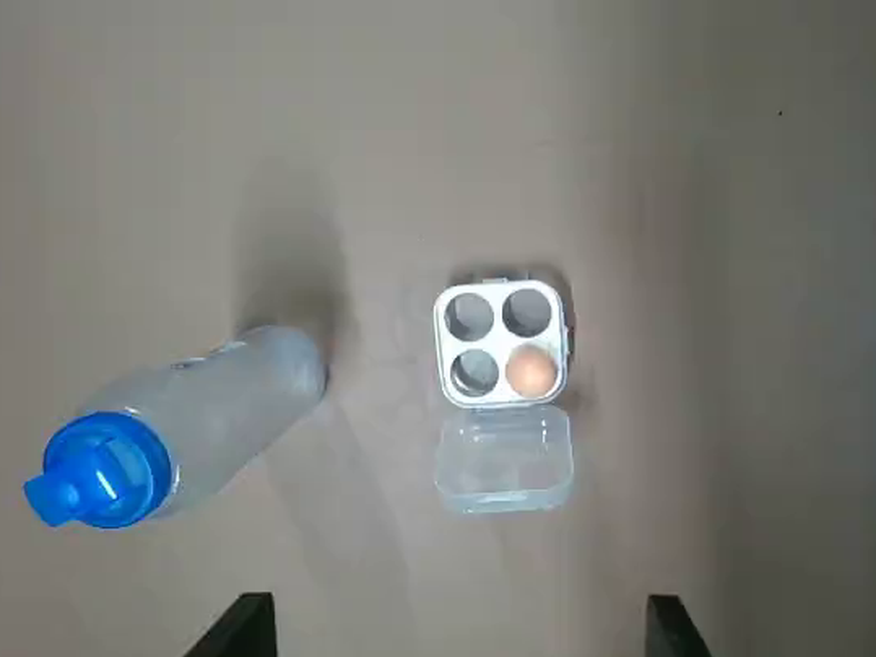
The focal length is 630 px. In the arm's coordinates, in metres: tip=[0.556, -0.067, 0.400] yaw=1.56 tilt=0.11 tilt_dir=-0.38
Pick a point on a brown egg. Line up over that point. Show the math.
Brown egg: at (530, 366)
Spot straight below the gripper: (514, 357)
Gap right in the image: about 0.013 m
Gap up in the image: about -0.007 m
Image right, in the arm's axes = (cos(yaw), sin(yaw)) = (cos(1.56), sin(1.56)) = (0.011, 1.000)
Image up, in the arm's axes = (-sin(yaw), cos(yaw)) = (-1.000, 0.011)
Move = gap right * image right + gap up * image up = 0.013 * (0.011, 1.000) + (-0.007) * (-1.000, 0.011) = (0.007, 0.013) m
New position = tip + move = (0.556, -0.067) + (0.007, 0.013) = (0.563, -0.054) m
Length of the move = sqrt(0.007^2 + 0.013^2) = 0.015 m
Lined up already (within 0.02 m)? 0.015 < 0.02, so yes
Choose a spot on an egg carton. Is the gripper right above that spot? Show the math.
Egg carton: at (486, 317)
Spot straight below the gripper: (514, 357)
Gap right in the image: about -0.023 m
Gap up in the image: about 0.030 m
Image right, in the arm's axes = (cos(yaw), sin(yaw)) = (cos(1.56), sin(1.56)) = (0.011, 1.000)
Image up, in the arm's axes = (-sin(yaw), cos(yaw)) = (-1.000, 0.011)
Move = gap right * image right + gap up * image up = -0.023 * (0.011, 1.000) + 0.030 * (-1.000, 0.011) = (-0.030, -0.023) m
New position = tip + move = (0.556, -0.067) + (-0.030, -0.023) = (0.526, -0.090) m
Length of the move = sqrt((-0.030)^2 + (-0.023)^2) = 0.038 m
Lined up (within 0.02 m)? 0.038 >= 0.02, so no
